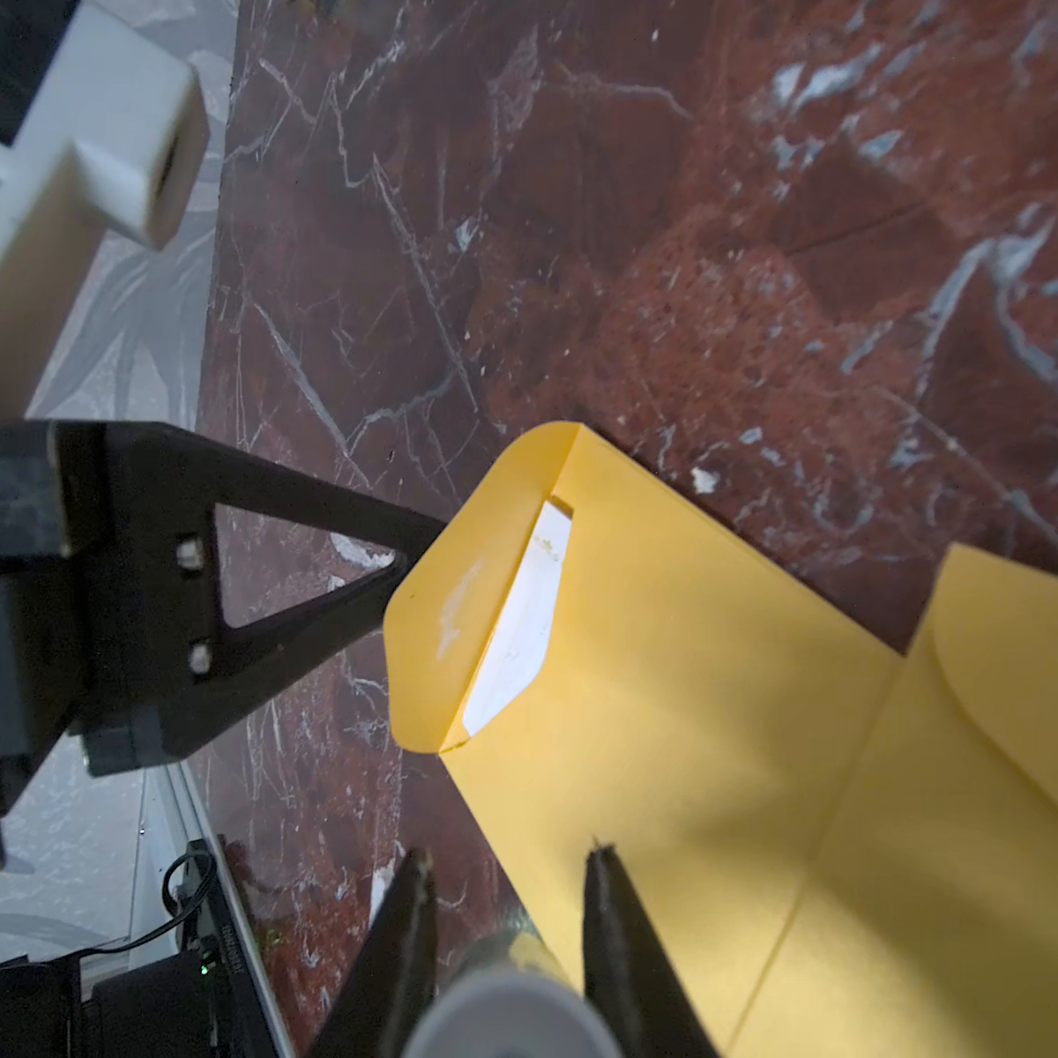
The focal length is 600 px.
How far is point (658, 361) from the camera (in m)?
0.136
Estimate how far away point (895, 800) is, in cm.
9.2
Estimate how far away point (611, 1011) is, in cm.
6.2
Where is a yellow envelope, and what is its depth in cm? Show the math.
Position in the image: (681, 733)
Edge pixels: (407, 578), (805, 868)
Span in the image = sqrt((805 - 407)^2 + (868 - 578)^2) = 492 px
Physical span: about 10.4 cm
Depth = focal length * physical span / span in the image = 600 * 10.4 / 492 = 12.7 cm
